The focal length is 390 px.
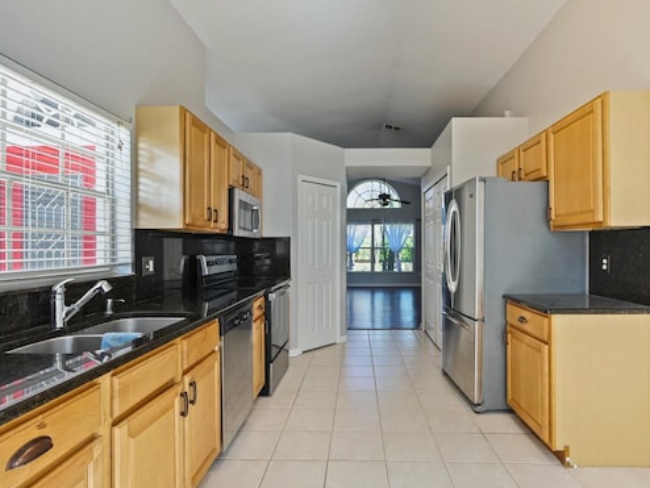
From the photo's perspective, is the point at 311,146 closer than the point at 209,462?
No

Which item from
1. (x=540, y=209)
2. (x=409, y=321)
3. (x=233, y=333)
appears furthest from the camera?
(x=409, y=321)

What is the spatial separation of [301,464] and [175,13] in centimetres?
327

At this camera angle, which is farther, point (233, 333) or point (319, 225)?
point (319, 225)

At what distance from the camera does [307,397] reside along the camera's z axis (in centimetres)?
317

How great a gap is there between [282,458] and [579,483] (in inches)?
62.5

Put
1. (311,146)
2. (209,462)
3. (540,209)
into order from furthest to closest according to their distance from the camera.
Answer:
(311,146), (540,209), (209,462)

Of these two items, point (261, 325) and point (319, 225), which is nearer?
point (261, 325)

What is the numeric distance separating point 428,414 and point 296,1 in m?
3.21

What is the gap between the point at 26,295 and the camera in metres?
1.68

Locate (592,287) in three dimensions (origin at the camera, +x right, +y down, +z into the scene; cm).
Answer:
(189, 31, 263)

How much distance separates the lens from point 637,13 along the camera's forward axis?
2190mm

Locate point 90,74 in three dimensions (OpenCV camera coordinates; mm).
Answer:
(-1200, -871, 2137)

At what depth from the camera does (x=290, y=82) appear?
4.48 m

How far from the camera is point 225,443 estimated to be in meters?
2.16

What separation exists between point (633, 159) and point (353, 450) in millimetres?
2278

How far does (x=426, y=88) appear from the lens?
180 inches

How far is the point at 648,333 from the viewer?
202 centimetres

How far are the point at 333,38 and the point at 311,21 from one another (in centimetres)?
31

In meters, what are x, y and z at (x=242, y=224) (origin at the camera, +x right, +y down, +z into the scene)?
(-0.71, -0.17, 3.49)

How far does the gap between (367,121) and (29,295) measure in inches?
199

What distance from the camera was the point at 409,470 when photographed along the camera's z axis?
207 centimetres

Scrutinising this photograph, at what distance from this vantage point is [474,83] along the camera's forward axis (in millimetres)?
4404
